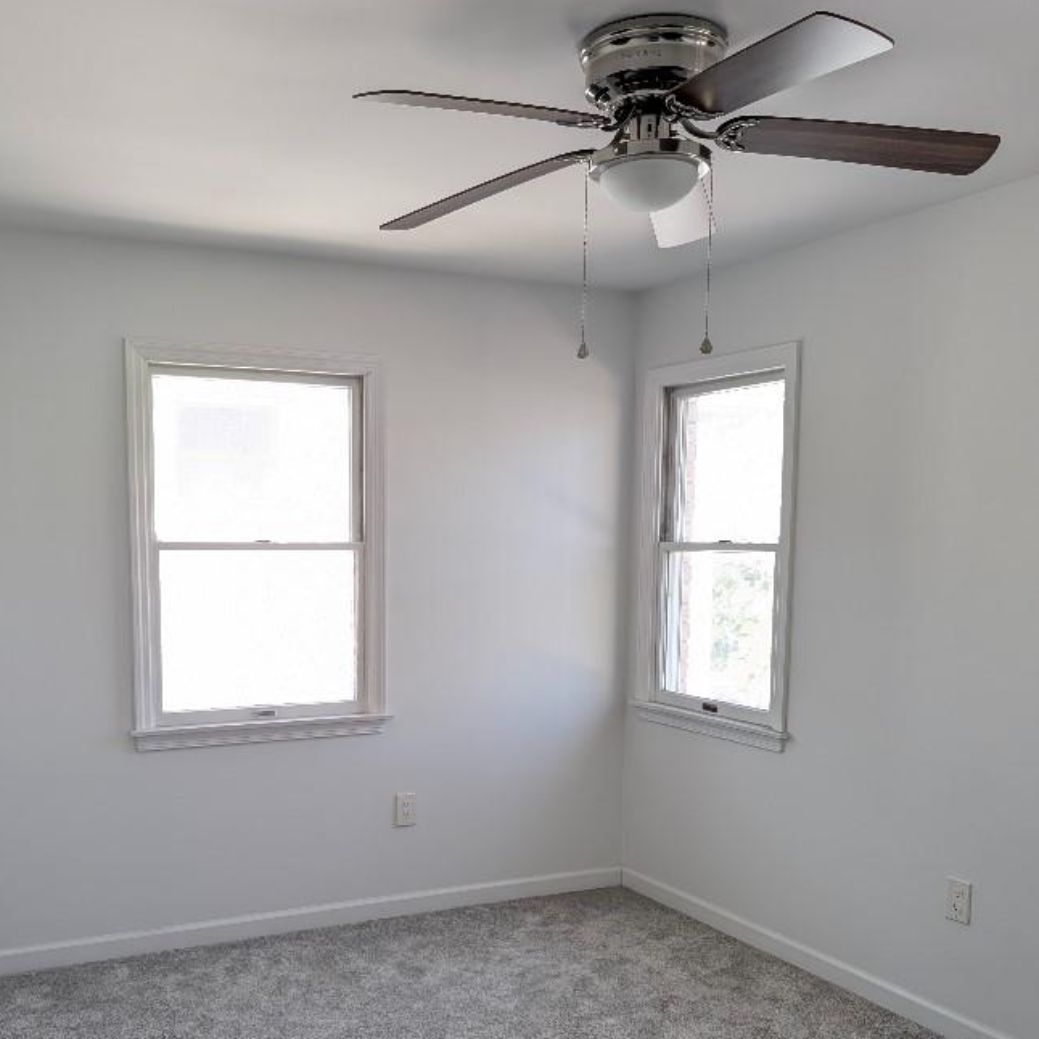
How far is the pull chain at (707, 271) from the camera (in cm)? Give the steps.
Edges: (712, 162), (707, 356)
Actual size ~ 38.9 cm
Size in the image = sqrt((712 - 707)**2 + (356 - 162)**2) = 194 px
Focal length ~ 1140 px
Depth = focal length * actual size / size in the image = 1140 * 38.9 / 194 = 228.6 cm
